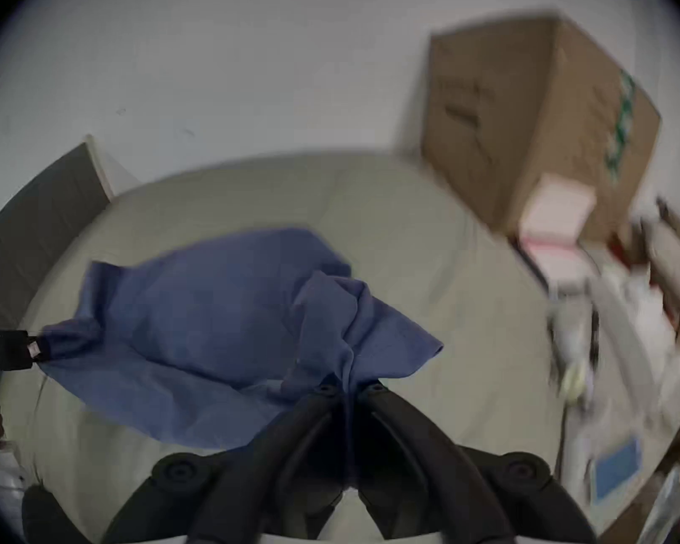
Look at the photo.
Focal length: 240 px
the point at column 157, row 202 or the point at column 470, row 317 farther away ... The point at column 157, row 202.
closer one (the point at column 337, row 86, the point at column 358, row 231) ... The point at column 358, row 231.
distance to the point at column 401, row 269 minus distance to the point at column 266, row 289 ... 6.3 cm.
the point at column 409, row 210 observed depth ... 47.1 cm.
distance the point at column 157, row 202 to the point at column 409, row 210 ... 72.0 cm.
